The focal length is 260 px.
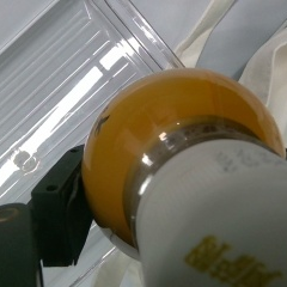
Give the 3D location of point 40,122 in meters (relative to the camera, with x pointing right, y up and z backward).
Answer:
(-0.085, 0.017, -0.216)

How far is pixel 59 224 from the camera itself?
0.083m

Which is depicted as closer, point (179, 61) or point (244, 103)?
point (244, 103)

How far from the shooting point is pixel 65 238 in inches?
3.30

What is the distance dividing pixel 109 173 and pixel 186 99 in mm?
35

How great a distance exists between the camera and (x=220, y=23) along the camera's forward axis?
0.214m

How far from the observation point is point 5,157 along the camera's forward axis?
0.218m

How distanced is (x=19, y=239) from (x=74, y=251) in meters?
0.024

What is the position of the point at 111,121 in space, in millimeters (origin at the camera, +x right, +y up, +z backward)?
(-11, 7, -87)

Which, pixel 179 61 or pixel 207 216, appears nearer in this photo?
pixel 207 216

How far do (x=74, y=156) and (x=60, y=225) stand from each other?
32mm

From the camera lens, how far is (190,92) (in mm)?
84

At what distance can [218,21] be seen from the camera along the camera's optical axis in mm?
212

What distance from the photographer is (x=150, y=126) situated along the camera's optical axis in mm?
82

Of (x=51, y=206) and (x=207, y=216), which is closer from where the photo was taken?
(x=207, y=216)

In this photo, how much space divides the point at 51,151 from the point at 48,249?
0.480 feet

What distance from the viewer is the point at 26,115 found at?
214 mm
